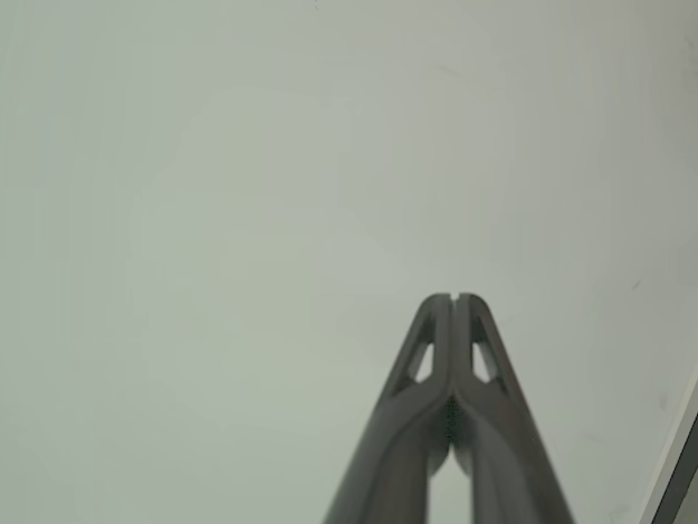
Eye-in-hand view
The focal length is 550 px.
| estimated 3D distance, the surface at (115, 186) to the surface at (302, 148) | 9 inches |
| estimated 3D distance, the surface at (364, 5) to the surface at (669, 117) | 14 inches |
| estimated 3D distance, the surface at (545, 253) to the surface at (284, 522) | 25 inches |
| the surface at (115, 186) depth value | 28 inches |
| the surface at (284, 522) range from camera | 37 inches |
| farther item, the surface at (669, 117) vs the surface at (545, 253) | the surface at (545, 253) |
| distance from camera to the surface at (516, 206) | 25 inches |
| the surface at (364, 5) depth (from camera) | 22 inches |
